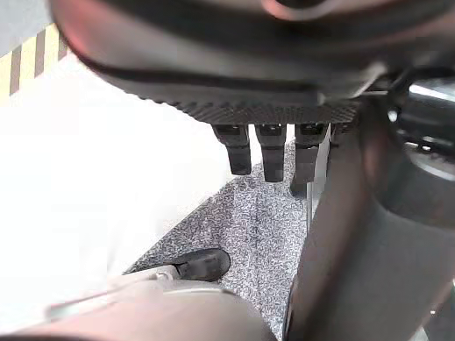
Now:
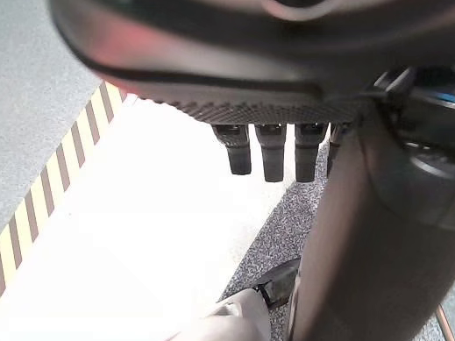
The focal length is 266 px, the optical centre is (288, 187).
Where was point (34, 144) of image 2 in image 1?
out of view
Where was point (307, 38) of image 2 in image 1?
on the gripper
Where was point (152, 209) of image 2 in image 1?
[82, 161]
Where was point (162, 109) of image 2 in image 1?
hidden
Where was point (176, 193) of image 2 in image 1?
[114, 153]
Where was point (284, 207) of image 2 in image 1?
[219, 199]
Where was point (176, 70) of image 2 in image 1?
on the gripper
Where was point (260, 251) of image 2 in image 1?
[184, 233]
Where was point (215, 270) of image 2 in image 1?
[131, 240]
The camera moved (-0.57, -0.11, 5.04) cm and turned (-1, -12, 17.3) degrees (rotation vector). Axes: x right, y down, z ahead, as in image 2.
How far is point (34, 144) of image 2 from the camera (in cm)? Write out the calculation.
In image 1: out of view, so can't triangulate
Estimated depth: about 66.4 cm
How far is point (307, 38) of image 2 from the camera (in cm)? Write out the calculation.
In image 1: it moves with the camera, so can't triangulate
Estimated depth: about 5.4 cm
